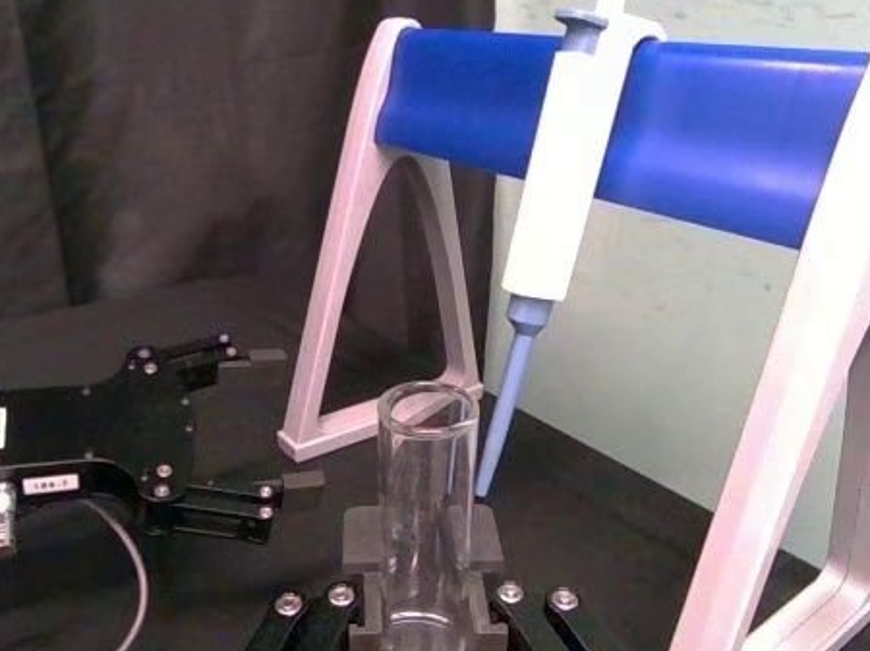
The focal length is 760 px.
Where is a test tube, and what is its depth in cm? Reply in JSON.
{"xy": [428, 418], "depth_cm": 14.0}
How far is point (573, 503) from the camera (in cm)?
47.1
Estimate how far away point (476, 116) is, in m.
0.39
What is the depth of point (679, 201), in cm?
30.1
